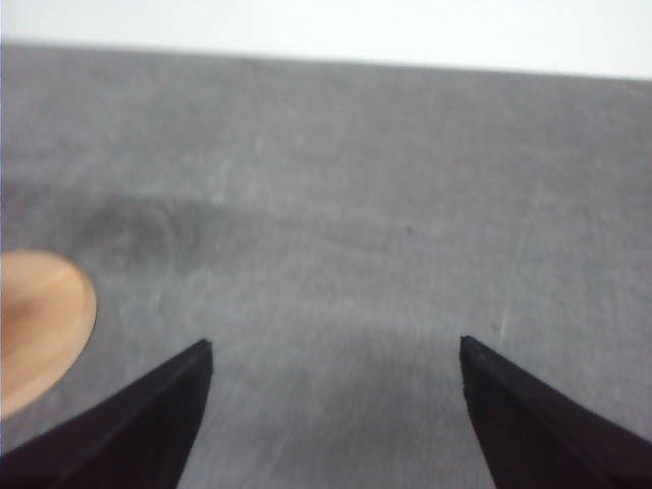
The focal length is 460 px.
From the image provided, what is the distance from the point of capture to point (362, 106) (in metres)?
0.536

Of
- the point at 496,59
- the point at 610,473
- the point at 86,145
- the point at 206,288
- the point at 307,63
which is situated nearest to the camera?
the point at 610,473

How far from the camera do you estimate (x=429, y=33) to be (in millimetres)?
557

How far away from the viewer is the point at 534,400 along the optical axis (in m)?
0.090

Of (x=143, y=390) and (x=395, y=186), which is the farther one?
(x=395, y=186)

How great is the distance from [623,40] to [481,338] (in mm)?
407

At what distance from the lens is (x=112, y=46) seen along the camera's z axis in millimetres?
648

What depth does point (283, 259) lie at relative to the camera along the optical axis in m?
0.393

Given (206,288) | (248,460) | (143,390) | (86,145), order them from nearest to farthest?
(143,390)
(248,460)
(206,288)
(86,145)

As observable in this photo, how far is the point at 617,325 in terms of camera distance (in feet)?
1.133

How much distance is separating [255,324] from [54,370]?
14.1 centimetres

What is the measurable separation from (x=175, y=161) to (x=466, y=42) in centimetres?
36.7

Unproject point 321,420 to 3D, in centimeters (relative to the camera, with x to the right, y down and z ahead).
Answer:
(-0.9, 11.7, 30.6)

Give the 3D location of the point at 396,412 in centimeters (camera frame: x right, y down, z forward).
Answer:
(4.1, 11.3, 30.9)

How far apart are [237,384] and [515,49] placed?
0.490 metres

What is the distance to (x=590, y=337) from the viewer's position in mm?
340

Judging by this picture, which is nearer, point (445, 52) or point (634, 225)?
point (634, 225)

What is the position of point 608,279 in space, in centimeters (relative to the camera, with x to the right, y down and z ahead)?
(21.9, 2.9, 37.1)

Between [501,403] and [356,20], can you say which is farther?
[356,20]

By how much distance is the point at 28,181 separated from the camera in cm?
46.6

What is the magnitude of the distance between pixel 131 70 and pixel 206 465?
514mm

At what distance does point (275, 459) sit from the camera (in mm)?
292

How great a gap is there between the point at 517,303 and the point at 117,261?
33.1 centimetres
